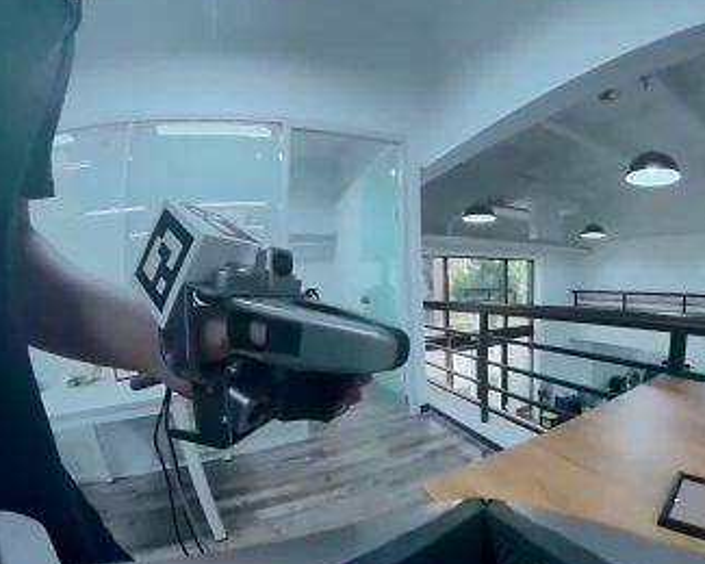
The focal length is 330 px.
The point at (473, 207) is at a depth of 15.4 feet.
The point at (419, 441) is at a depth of 7.1 feet.
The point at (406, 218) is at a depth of 9.0 feet.
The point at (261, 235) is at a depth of 8.1 feet.
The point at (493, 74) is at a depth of 6.3 feet.
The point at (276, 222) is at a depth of 8.2 feet.
